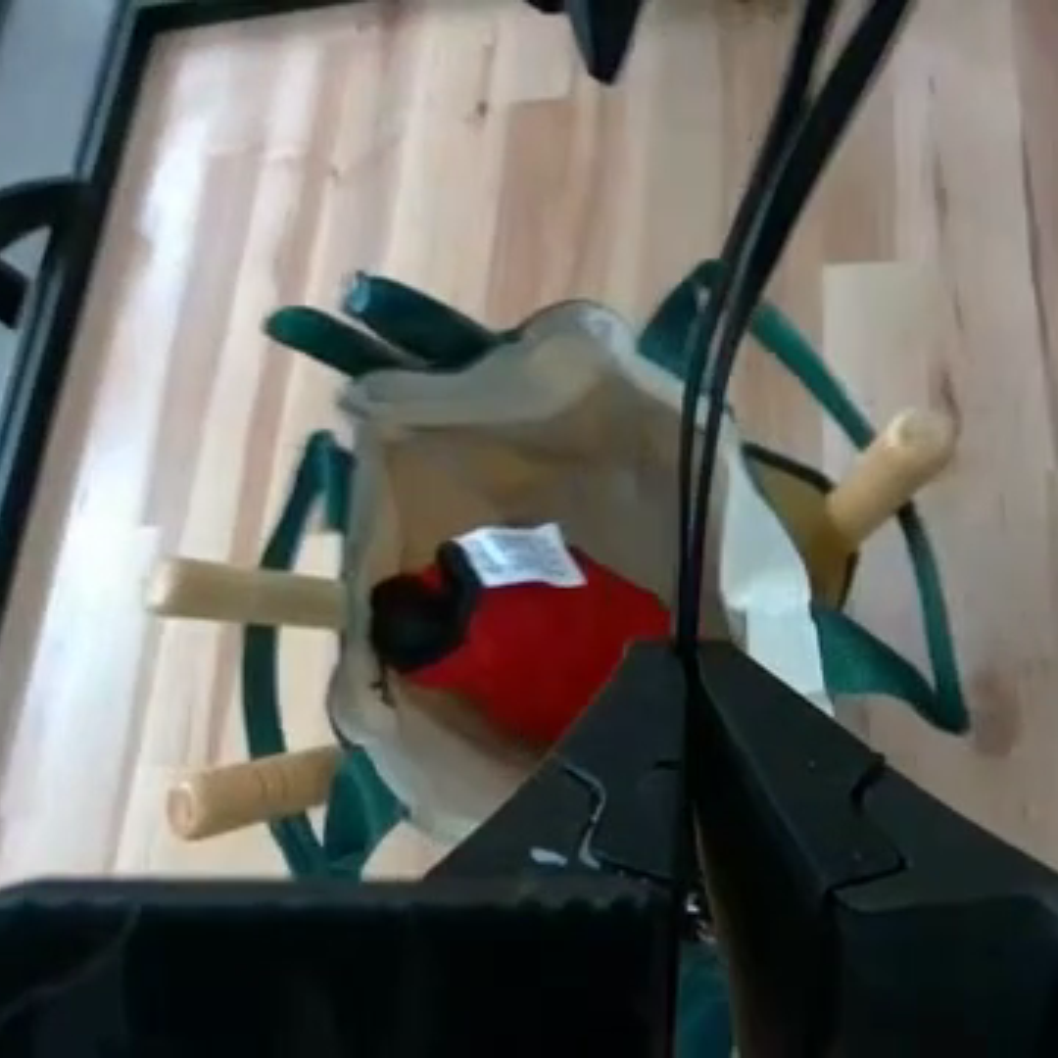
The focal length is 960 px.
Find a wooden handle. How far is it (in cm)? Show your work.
Location: (239, 794)
Edges: (169, 813), (332, 772)
Size in the image = sqrt((332 - 169)**2 + (813 - 772)**2) = 168 px
True size ~ 4.4 cm
Distance = focal length * true size / size in the image = 960 * 4.4 / 168 = 25.1 cm
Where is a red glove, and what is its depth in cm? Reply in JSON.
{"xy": [518, 645], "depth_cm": 28.9}
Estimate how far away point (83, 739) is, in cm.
46.3
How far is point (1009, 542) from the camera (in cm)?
38.6
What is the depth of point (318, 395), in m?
0.493
